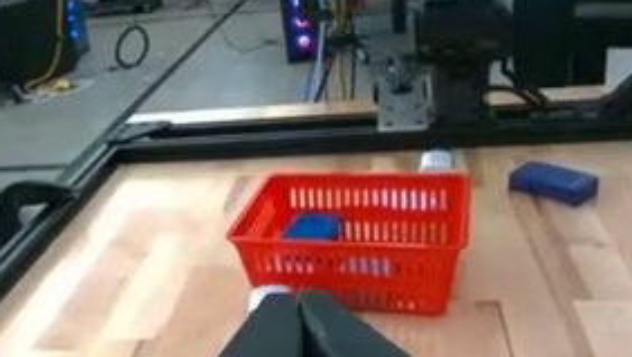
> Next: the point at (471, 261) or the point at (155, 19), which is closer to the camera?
The point at (471, 261)
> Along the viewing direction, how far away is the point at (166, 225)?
62.4cm
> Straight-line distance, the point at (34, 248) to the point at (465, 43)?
43.2cm
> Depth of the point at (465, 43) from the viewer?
70.3cm
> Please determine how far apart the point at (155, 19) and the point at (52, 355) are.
522.7cm
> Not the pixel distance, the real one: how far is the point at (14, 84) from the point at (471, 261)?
404.4cm
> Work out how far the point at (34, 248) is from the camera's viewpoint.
58.3cm
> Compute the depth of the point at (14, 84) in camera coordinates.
406.6cm
